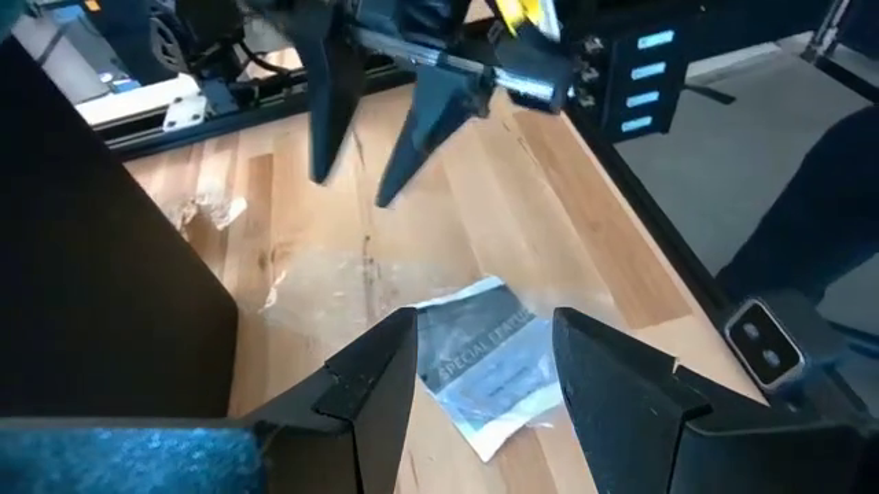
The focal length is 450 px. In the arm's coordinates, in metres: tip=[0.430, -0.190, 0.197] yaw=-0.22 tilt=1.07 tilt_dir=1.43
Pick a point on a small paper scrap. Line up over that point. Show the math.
Small paper scrap: pixel (213, 210)
Where the gripper would land: below the image
Gap right in the image ≈ -0.278 m
Gap up in the image ≈ 0.274 m
Image right, in the arm's axes = (cos(yaw), sin(yaw)) = (cos(-0.22), sin(-0.22)) = (0.976, -0.218)
Image up, in the arm's axes = (-sin(yaw), cos(yaw)) = (0.218, 0.976)
Move = gap right × image right + gap up × image up = -0.278 × (0.976, -0.218) + 0.274 × (0.218, 0.976) = (-0.212, 0.328) m
Target = tip + move = (0.430, -0.190) + (-0.212, 0.328) = (0.218, 0.138) m
Distance to move = √((-0.212)² + 0.328²) = 0.391 m
Lined up before the move (within 0.02 m)? 0.391 ≥ 0.02, so no
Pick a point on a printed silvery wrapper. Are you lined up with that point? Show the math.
Printed silvery wrapper: pixel (489, 364)
Where the gripper would land: below the image
Gap right in the image ≈ -0.006 m
Gap up in the image ≈ 0.086 m
Image right, in the arm's axes = (cos(yaw), sin(yaw)) = (cos(-0.22), sin(-0.22)) = (0.976, -0.218)
Image up, in the arm's axes = (-sin(yaw), cos(yaw)) = (0.218, 0.976)
Move = gap right × image right + gap up × image up = -0.006 × (0.976, -0.218) + 0.086 × (0.218, 0.976) = (0.013, 0.085) m
Target = tip + move = (0.430, -0.190) + (0.013, 0.085) = (0.443, -0.105) m
Distance to move = √(0.013² + 0.085²) = 0.086 m
Lined up (within 0.02 m)? 0.086 ≥ 0.02, so no
